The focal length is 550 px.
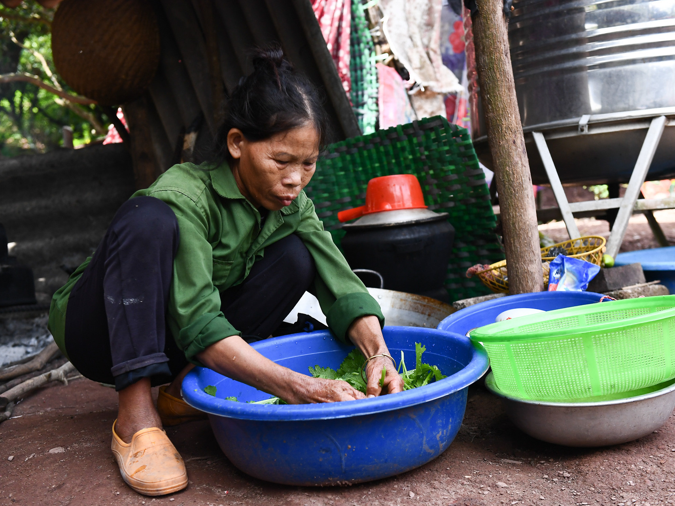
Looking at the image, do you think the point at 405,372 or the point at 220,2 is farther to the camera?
the point at 220,2

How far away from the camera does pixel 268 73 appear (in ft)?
5.06

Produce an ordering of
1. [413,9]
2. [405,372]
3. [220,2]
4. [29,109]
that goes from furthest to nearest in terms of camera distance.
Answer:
[29,109] → [413,9] → [220,2] → [405,372]

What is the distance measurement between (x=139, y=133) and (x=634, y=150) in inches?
119

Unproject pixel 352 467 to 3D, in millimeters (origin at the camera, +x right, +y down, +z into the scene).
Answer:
(33, 487, 1249)

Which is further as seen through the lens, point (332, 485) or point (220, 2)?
point (220, 2)

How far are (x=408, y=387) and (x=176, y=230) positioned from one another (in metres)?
0.77

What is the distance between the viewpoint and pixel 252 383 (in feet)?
4.34

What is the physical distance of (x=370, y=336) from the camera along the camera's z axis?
158 cm

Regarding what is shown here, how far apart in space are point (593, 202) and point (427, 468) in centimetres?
191

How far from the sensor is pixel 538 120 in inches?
114

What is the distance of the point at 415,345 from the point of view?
5.48 feet

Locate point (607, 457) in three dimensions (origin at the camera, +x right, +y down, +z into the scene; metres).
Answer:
(0.68, 0.51, 1.38)

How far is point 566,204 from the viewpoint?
9.26ft

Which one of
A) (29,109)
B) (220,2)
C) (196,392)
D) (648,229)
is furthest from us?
(29,109)

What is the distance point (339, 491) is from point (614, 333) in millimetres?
742

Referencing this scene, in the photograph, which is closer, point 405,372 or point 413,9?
point 405,372

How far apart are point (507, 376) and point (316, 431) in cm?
53

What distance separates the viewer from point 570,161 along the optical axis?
9.87ft

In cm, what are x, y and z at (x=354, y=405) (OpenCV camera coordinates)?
(3, 31, 113)

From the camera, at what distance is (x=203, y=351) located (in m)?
1.34

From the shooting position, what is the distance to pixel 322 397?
1.25 m

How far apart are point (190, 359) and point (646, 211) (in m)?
3.64
